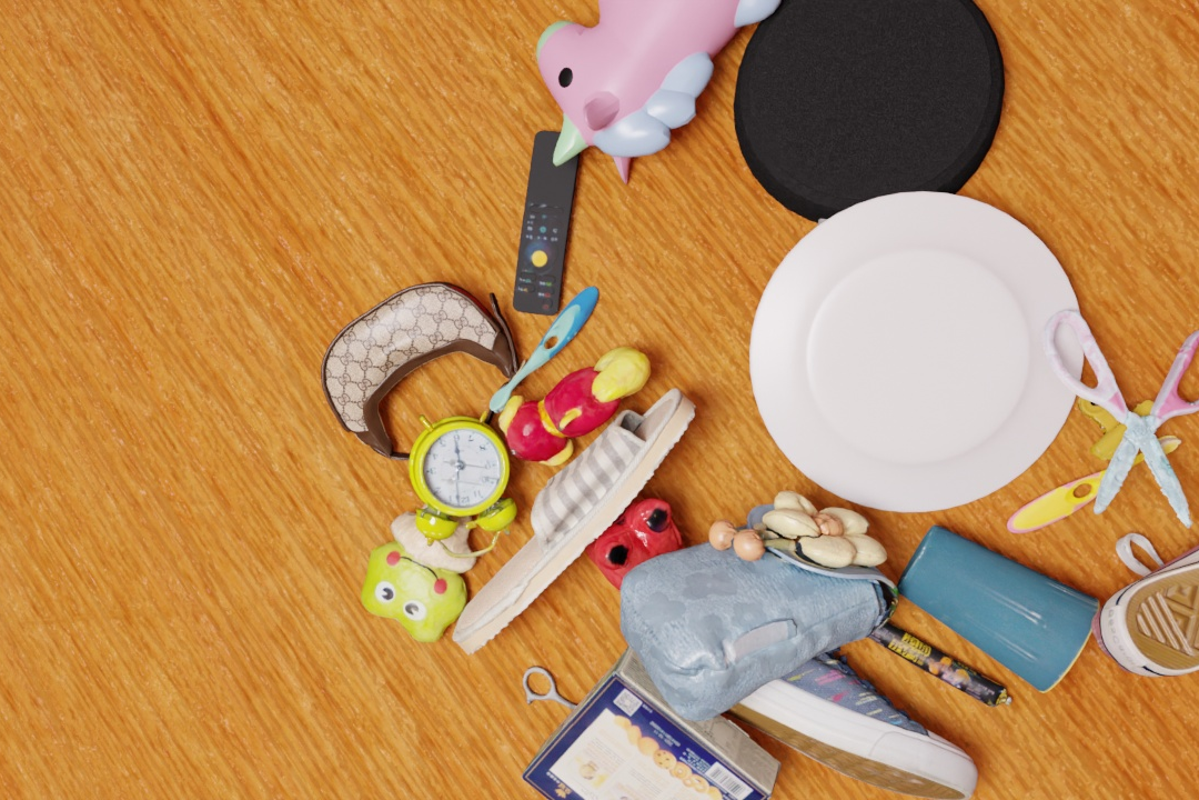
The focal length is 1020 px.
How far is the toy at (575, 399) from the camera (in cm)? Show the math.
Opposite edges: (506, 442), (651, 373)
True size across the view ~ 12.6 cm
Apparent size = sqrt((651 - 506)**2 + (442 - 373)**2) = 161 px
Depth = focal length * true size / apparent size = 1020 * 12.6 / 161 = 79.8 cm
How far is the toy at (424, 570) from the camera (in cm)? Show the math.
Opposite edges: (460, 524), (431, 642)
True size across the view ~ 10.2 cm
Apparent size = sqrt((460 - 431)**2 + (642 - 524)**2) = 122 px
Depth = focal length * true size / apparent size = 1020 * 10.2 / 122 = 85.3 cm
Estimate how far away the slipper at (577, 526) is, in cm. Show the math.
Opposite edges: (453, 635), (689, 399)
True size across the view ~ 26.1 cm
Apparent size = sqrt((689 - 453)**2 + (635 - 399)**2) = 334 px
Depth = focal length * true size / apparent size = 1020 * 26.1 / 334 = 79.7 cm
